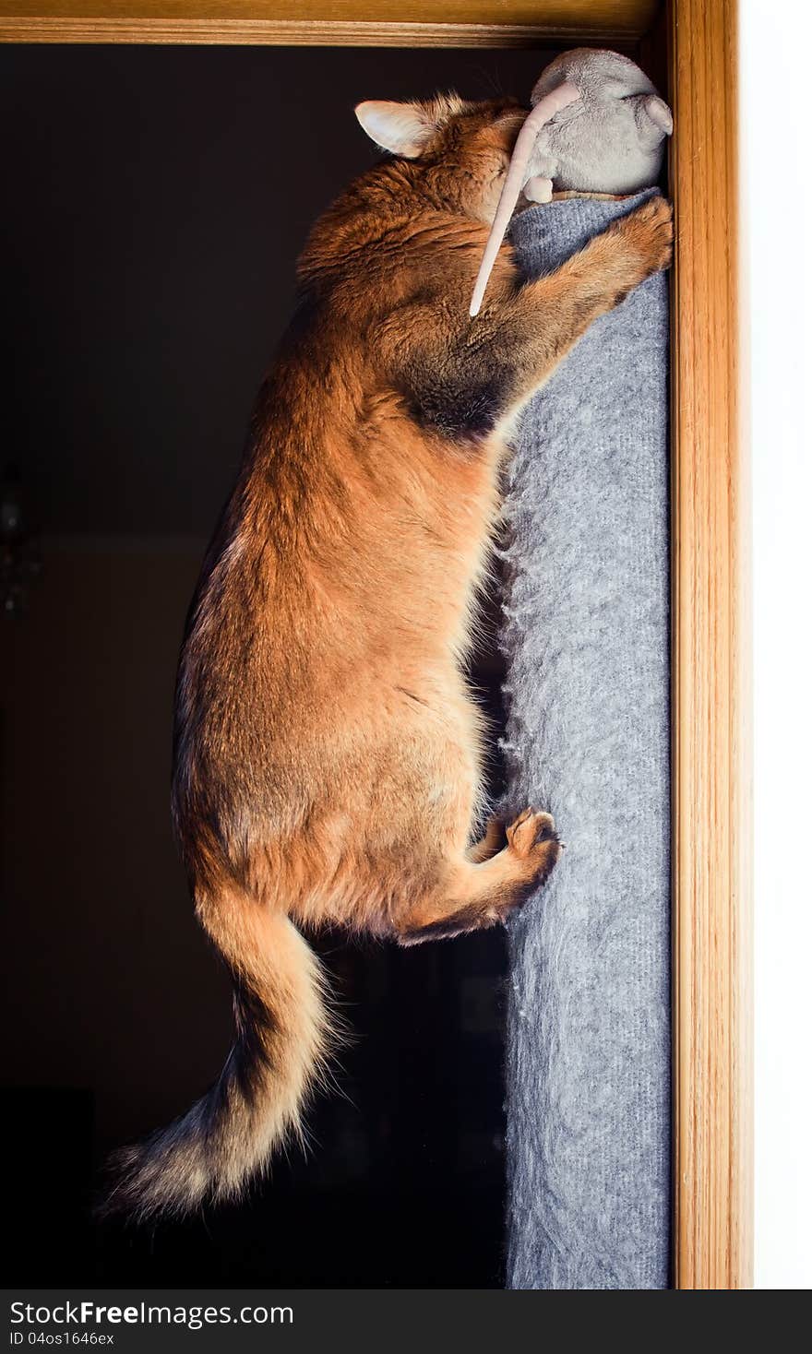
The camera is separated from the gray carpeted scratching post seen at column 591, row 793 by 72.8 cm.
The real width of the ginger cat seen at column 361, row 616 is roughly 15.7 cm.
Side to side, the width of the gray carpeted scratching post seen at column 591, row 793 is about 9.0 cm.
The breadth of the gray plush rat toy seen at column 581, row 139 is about 8.3 cm.
